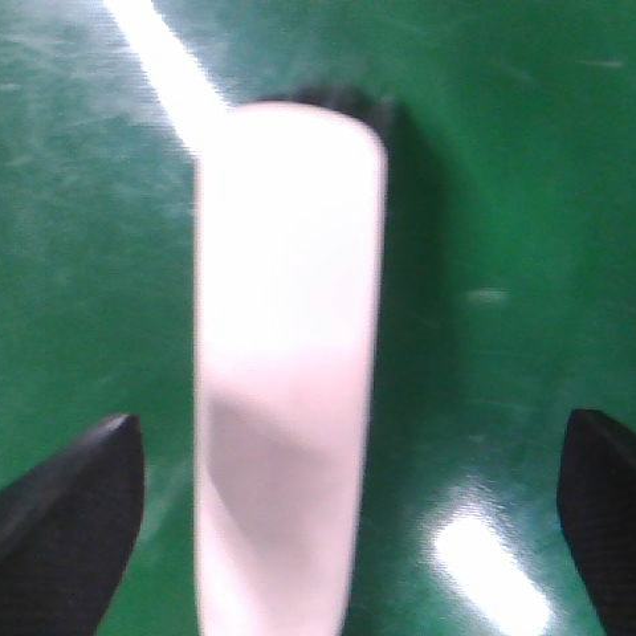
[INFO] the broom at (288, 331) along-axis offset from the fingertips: 3 centimetres
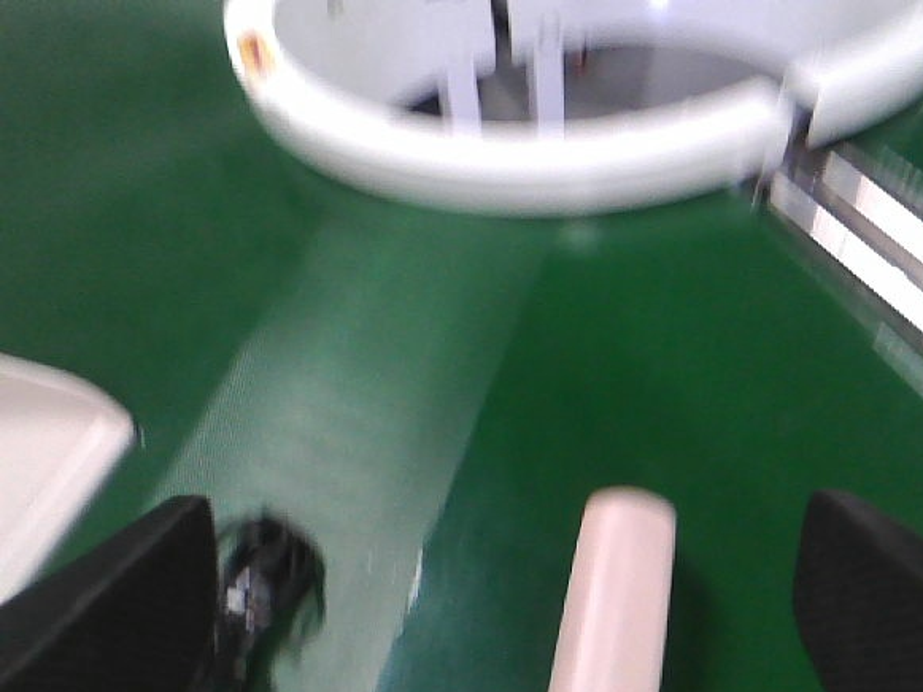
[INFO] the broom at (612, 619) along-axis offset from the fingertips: 14 centimetres
